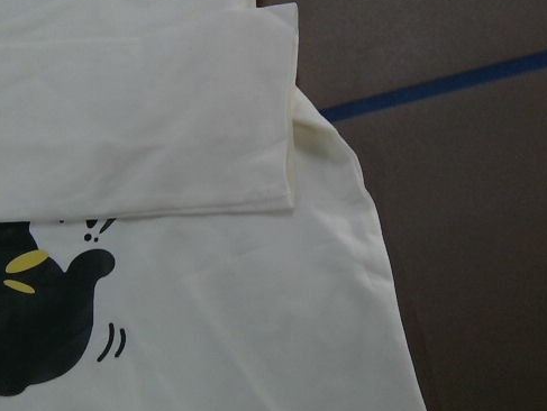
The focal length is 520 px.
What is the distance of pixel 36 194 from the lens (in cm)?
31.6

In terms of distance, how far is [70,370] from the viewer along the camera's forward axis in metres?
0.28

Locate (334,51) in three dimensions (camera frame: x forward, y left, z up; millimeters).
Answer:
(315, -36, 93)

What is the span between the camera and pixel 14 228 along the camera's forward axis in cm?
31.5

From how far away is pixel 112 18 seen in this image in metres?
0.35

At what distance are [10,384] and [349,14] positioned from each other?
0.29 m

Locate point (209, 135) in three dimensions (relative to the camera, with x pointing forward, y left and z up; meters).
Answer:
(0.306, 0.038, 0.041)

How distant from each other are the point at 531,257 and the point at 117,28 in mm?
286

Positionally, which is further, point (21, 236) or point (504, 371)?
point (21, 236)

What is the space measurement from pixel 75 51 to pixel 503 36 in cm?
26.6

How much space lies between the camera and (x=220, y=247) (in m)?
0.29

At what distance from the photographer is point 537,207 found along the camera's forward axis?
268 millimetres

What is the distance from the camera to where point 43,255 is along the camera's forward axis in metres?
0.31

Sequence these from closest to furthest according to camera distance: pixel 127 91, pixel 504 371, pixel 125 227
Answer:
pixel 504 371 < pixel 125 227 < pixel 127 91

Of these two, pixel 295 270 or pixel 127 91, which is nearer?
pixel 295 270

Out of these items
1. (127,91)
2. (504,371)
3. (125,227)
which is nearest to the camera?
(504,371)

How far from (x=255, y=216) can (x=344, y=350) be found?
0.09 meters

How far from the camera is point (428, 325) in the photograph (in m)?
0.26

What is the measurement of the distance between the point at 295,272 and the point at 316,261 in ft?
0.04

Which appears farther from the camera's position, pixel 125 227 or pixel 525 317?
pixel 125 227

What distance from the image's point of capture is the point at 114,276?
11.55 inches

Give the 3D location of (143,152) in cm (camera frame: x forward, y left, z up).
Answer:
(31.2, 7.9, 3.2)

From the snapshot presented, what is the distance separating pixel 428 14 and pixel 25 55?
26.5 centimetres
